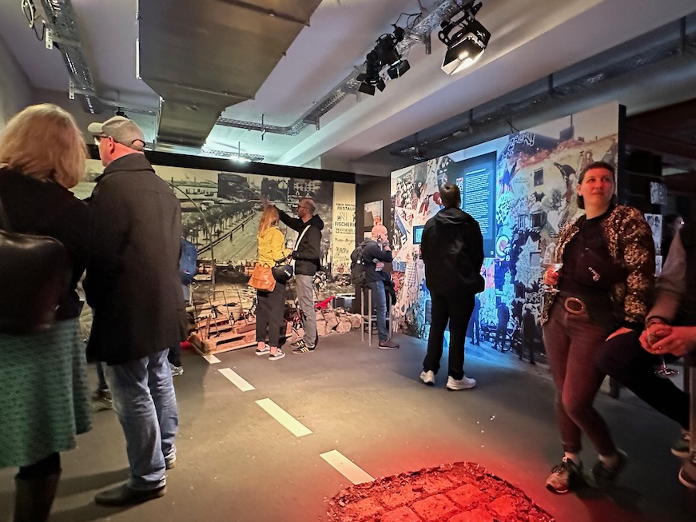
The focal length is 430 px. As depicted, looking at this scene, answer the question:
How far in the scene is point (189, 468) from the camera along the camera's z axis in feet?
7.66

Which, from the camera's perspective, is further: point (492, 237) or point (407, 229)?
point (407, 229)

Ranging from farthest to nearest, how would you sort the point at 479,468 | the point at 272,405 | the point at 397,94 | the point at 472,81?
the point at 397,94
the point at 472,81
the point at 272,405
the point at 479,468

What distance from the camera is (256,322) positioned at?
529 centimetres

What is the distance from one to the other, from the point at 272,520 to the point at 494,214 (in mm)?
3770

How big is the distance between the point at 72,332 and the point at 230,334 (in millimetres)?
4010

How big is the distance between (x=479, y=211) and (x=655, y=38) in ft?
7.07

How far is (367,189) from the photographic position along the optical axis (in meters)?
7.06

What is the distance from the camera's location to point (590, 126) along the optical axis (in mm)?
3566

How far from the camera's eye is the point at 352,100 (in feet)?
19.0

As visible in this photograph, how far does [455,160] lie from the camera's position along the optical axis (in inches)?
204

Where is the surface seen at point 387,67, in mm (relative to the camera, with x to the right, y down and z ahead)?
(411, -1929, 4297)

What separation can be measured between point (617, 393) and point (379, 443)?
2071mm

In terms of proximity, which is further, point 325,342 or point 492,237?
point 325,342

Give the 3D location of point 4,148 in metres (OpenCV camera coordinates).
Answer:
(-1.10, -0.36, 1.43)

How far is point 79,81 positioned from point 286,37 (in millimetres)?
3178

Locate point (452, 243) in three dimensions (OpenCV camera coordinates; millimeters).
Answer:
(904, -150, 3642)

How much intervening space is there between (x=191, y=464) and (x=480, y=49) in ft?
11.0

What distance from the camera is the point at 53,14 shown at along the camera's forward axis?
3.48m

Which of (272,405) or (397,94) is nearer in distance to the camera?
(272,405)

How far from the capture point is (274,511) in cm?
195

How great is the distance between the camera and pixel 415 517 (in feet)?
6.11

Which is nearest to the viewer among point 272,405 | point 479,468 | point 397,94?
point 479,468
